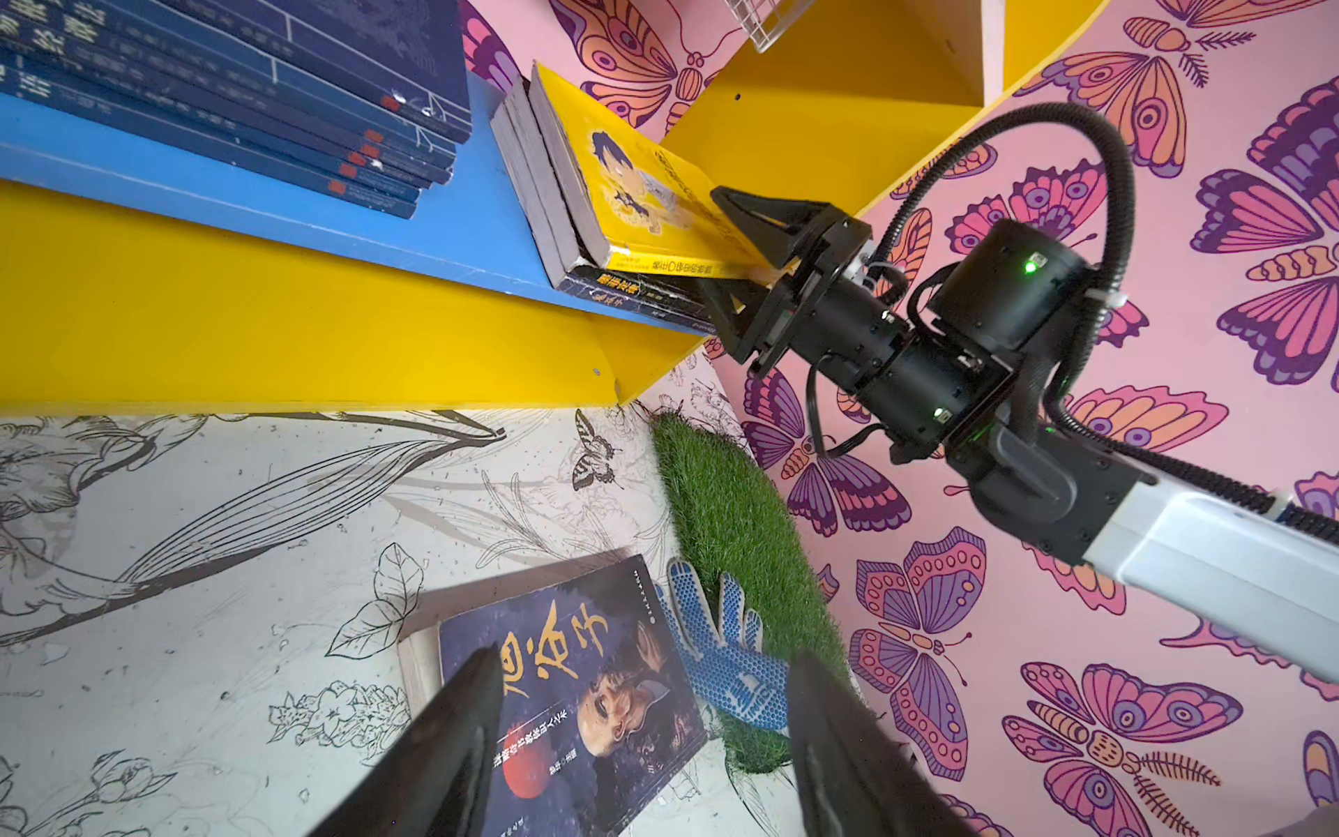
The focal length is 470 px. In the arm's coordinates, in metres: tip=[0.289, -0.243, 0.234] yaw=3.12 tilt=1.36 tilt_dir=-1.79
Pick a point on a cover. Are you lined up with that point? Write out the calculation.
Cover: at (602, 730)
Where the gripper would land, going straight down: (284, 830)
Error right in the image ≈ 0.162 m
Error up in the image ≈ 0.060 m
Image right, in the arm's axes = (cos(yaw), sin(yaw)) = (cos(3.12), sin(3.12)) = (-1.000, 0.022)
Image up, in the arm's axes = (-sin(yaw), cos(yaw)) = (-0.022, -1.000)
Move = error right * image right + error up * image up = 0.162 * (-1.000, 0.022) + 0.060 * (-0.022, -1.000) = (-0.163, -0.056) m
Goal = tip + move = (0.289, -0.243) + (-0.163, -0.056) = (0.126, -0.299) m
Length of the move = sqrt((-0.163)^2 + (-0.056)^2) = 0.172 m
Lined up (within 0.02 m)? 0.172 >= 0.02, so no
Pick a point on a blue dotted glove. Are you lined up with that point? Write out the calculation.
Blue dotted glove: at (736, 678)
Where the gripper would land, going straight down: (284, 830)
Error right in the image ≈ 0.288 m
Error up in the image ≈ 0.112 m
Image right, in the arm's axes = (cos(yaw), sin(yaw)) = (cos(3.12), sin(3.12)) = (-1.000, 0.022)
Image up, in the arm's axes = (-sin(yaw), cos(yaw)) = (-0.022, -1.000)
Move = error right * image right + error up * image up = 0.288 * (-1.000, 0.022) + 0.112 * (-0.022, -1.000) = (-0.290, -0.106) m
Goal = tip + move = (0.289, -0.243) + (-0.290, -0.106) = (-0.001, -0.349) m
Length of the move = sqrt((-0.290)^2 + (-0.106)^2) = 0.309 m
Lined up (within 0.02 m)? 0.309 >= 0.02, so no
